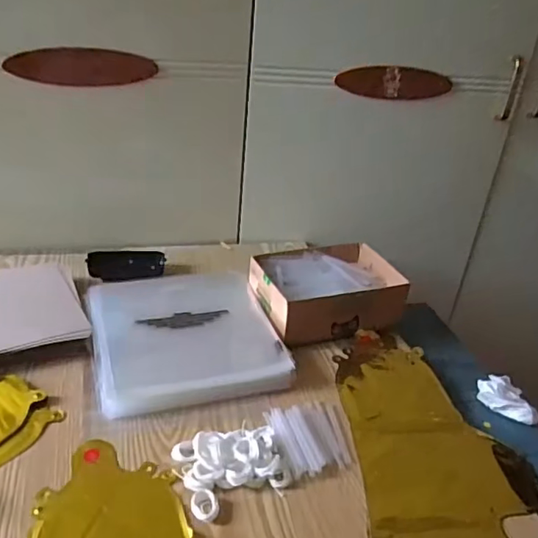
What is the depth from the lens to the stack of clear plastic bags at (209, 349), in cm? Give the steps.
Opposite edges: (95, 381), (293, 359)
Physical size parallel to the image plane ≈ 25.2 cm
Apparent size = √((293 - 95)² + (381 - 359)²) = 199 px
Focal length ≈ 550 px
Depth = focal length × physical size / apparent size = 550 × 25.2 / 199 = 69.6 cm
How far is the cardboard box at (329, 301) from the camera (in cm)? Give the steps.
Opposite edges: (258, 301), (408, 280)
Physical size parallel to the image plane ≈ 20.8 cm
Apparent size = √((408 - 258)² + (301 - 280)²) = 151 px
Depth = focal length × physical size / apparent size = 550 × 20.8 / 151 = 75.8 cm
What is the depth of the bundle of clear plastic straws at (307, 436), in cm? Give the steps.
Opposite edges: (296, 404), (318, 473)
Physical size parallel to the image plane ≈ 7.4 cm
Apparent size = √((318 - 296)² + (473 - 404)²) = 72 px
Depth = focal length × physical size / apparent size = 550 × 7.4 / 72 = 56.5 cm
